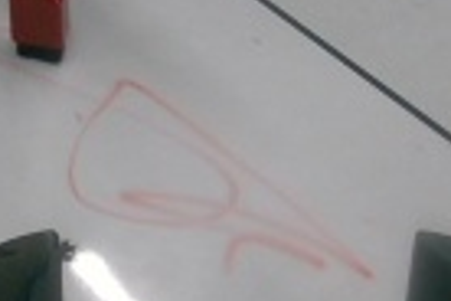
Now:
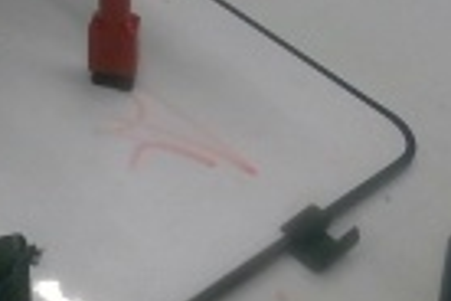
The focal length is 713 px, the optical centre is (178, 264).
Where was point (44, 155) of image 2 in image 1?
[122, 253]
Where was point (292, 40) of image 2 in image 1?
[402, 90]
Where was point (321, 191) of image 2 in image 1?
out of view
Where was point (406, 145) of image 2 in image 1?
out of view
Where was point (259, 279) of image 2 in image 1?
out of view
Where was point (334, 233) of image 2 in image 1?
out of view
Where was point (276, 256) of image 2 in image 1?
out of view
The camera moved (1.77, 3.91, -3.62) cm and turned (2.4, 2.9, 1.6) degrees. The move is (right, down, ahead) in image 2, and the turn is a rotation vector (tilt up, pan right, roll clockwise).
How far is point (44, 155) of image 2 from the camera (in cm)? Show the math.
Same point in image 1: (122, 253)
Lens distortion: small
Without the rotation = (122, 253) rotated by (-2.4, -2.9, -1.6) degrees = (86, 285)
Shift in y = 285 - 155 = 130 px
Pixels from centre = 285 - 264 = 21 px
Depth = (focal length * move down - pixels from centre * move ahead) / shift = (713 * 3.91 - 21 * (-3.62)) / 130 = (2787.83 - (-76.02)) / 130 = 2863.85 / 130 = 22.0 cm
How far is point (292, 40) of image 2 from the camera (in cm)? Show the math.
Same point in image 1: (402, 90)
Lens distortion: small
Without the rotation = (402, 90) rotated by (-2.4, -2.9, -1.6) degrees = (357, 118)
Shift in y = 118 - 40 = 78 px
Pixels from centre = 118 - 264 = -146 px
Depth = (focal length * move down - pixels from centre * move ahead) / shift = (713 * 3.91 - (-146) * (-3.62)) / 78 = (2787.83 - 528.52) / 78 = 2259.31 / 78 = 29.0 cm
